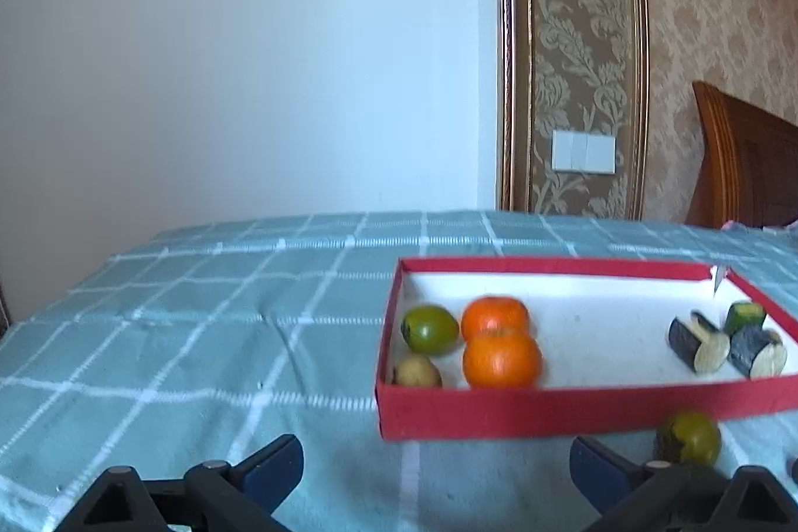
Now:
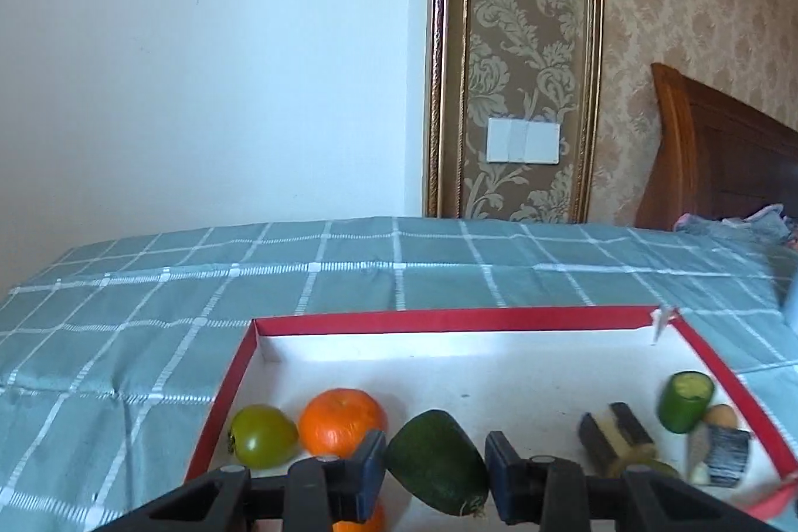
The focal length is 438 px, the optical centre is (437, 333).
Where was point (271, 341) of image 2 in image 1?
[412, 278]
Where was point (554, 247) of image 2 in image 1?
[621, 236]
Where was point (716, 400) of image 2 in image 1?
[766, 327]
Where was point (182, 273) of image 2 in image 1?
[298, 243]
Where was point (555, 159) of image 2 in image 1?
[612, 169]
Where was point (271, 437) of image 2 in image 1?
[440, 328]
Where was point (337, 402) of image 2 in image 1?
[495, 300]
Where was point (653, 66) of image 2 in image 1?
[694, 84]
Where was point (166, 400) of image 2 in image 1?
[317, 322]
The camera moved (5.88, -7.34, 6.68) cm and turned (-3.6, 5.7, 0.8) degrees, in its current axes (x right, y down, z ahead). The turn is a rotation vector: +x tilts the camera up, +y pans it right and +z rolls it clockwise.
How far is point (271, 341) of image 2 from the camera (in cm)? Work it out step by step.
Same point in image 1: (412, 278)
Lens distortion: too large to triangulate
Estimated depth ≈ 28.8 cm
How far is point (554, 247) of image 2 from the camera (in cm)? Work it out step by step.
Same point in image 1: (621, 236)
Lens distortion: too large to triangulate
Estimated depth ≈ 53.2 cm
